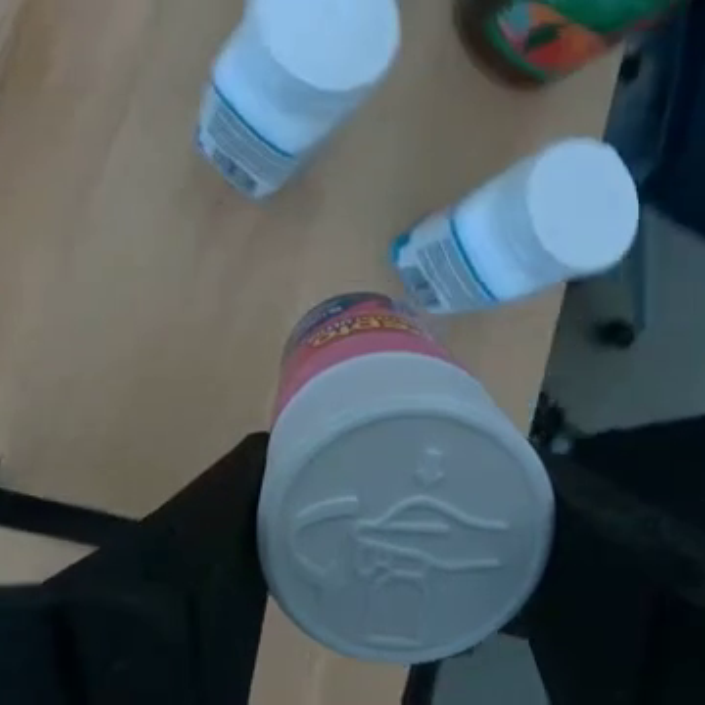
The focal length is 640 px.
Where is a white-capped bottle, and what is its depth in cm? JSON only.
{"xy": [541, 228], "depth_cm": 18.0}
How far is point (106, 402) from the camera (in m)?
0.224
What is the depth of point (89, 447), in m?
0.222
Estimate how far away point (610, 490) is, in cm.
8.2
